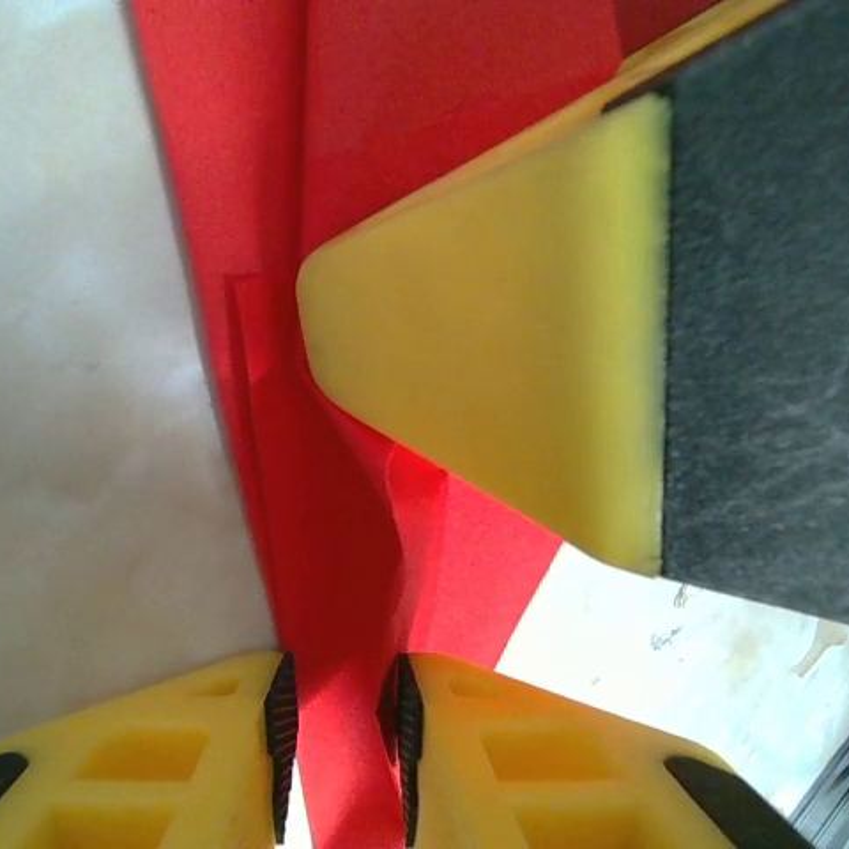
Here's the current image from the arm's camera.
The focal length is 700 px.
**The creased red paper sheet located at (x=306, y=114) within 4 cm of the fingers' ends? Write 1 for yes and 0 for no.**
0

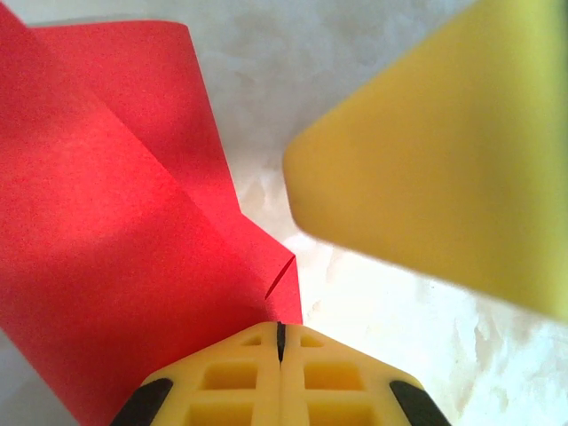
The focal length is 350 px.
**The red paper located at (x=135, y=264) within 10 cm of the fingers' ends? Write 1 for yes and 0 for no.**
1

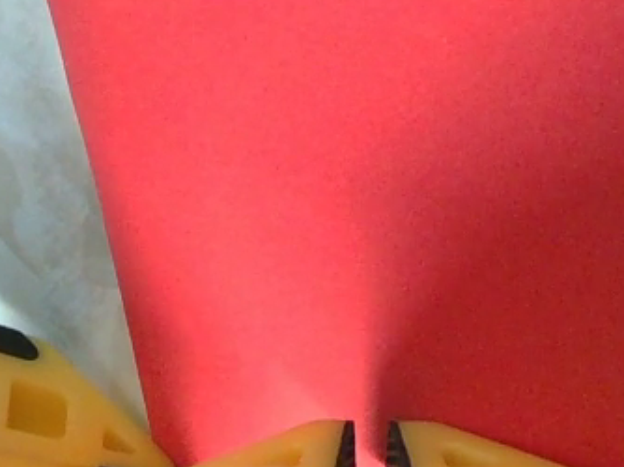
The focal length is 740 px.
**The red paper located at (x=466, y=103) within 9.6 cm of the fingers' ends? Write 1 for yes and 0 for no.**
1

